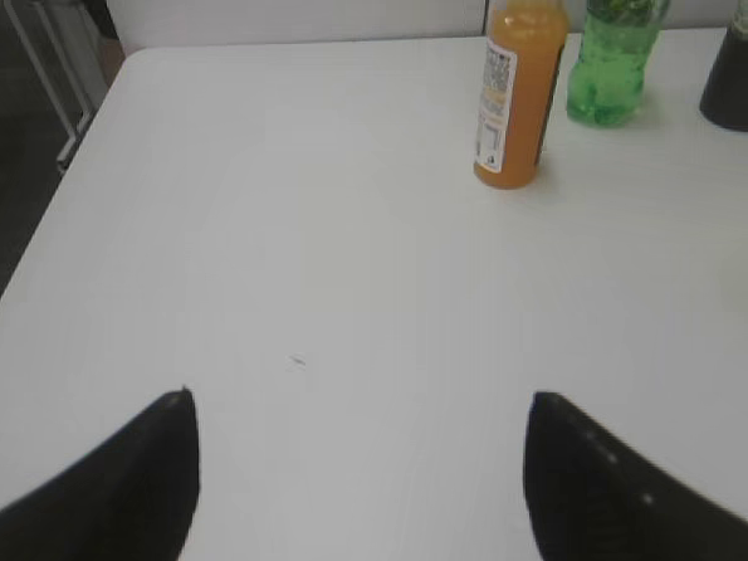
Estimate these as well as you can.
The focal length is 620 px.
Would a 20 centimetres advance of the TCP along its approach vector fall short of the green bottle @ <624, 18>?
yes
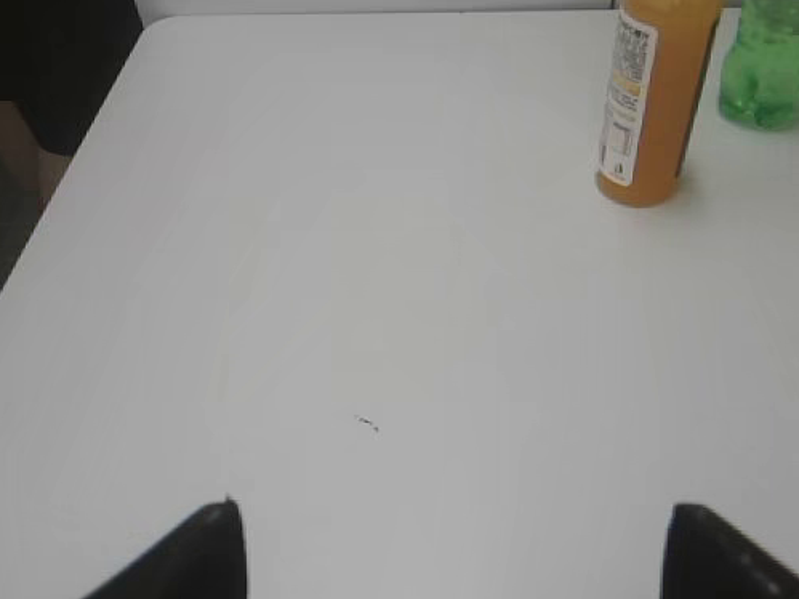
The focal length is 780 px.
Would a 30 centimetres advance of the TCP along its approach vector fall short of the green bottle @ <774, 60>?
yes
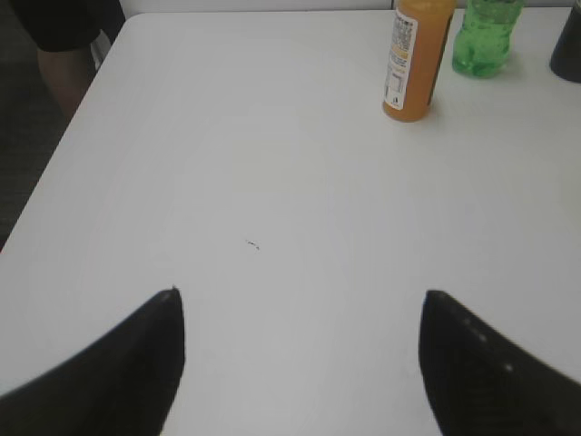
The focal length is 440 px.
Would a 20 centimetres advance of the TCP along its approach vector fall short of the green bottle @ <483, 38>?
yes
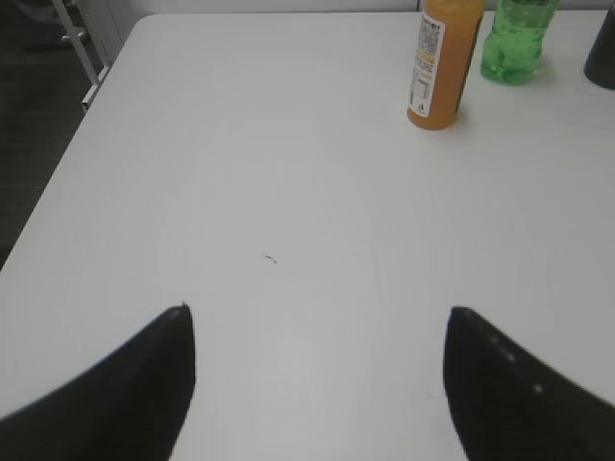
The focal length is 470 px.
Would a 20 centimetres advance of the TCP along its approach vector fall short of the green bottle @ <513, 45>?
yes
